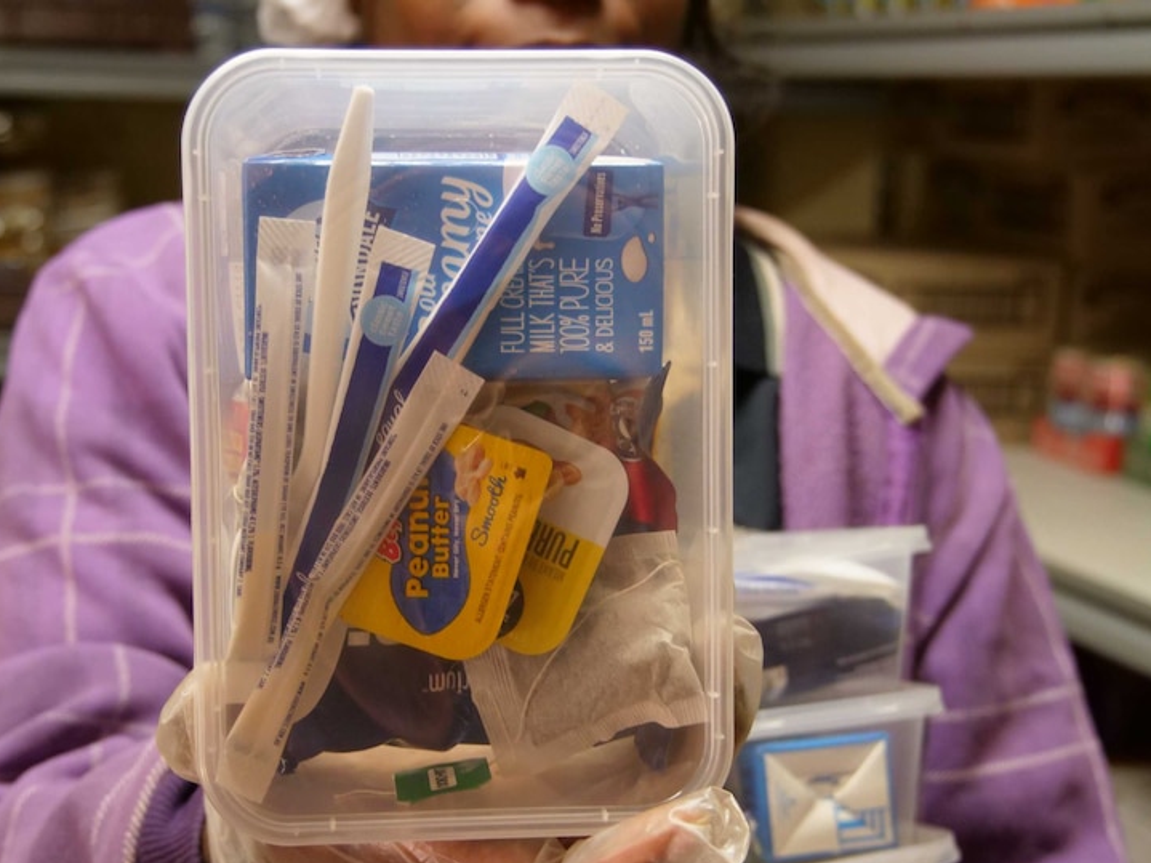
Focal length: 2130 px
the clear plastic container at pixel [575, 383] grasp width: 4.7 inches.
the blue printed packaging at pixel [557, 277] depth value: 18.3 inches.
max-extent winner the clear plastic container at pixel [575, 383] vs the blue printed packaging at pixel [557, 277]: The clear plastic container.
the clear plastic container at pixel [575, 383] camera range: 18.4 inches.
